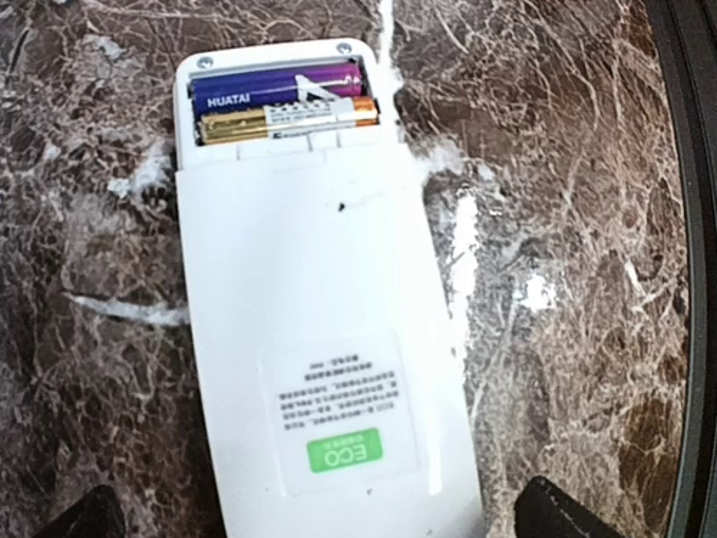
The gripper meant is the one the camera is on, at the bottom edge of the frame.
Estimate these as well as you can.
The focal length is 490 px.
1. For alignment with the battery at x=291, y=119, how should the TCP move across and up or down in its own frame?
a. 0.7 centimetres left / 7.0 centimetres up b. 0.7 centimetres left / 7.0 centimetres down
a
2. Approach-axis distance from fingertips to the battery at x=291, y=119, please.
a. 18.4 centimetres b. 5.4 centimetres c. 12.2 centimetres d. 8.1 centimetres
b
